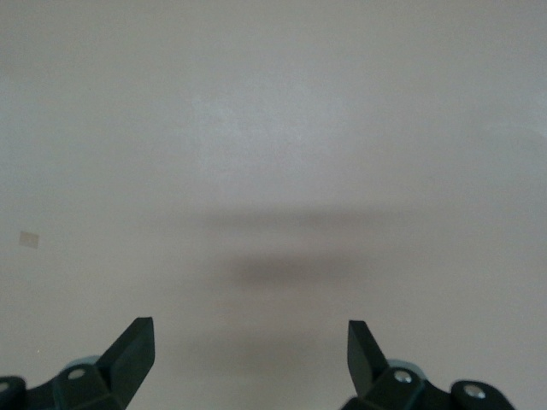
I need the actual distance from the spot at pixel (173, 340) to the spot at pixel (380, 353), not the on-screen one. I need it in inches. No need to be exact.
I'd say 20 inches.

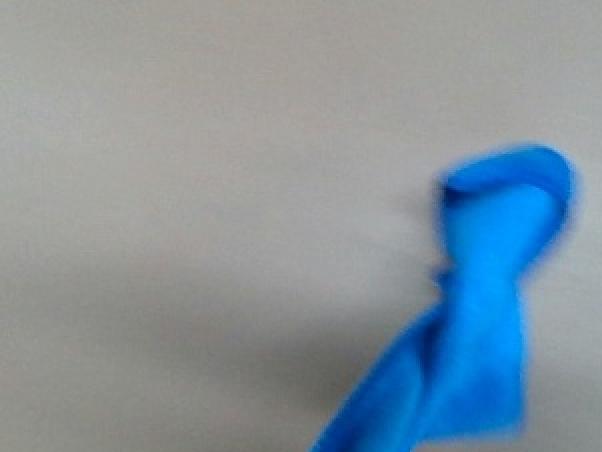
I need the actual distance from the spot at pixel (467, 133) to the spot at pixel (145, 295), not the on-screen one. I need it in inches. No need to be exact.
I'd say 8 inches.

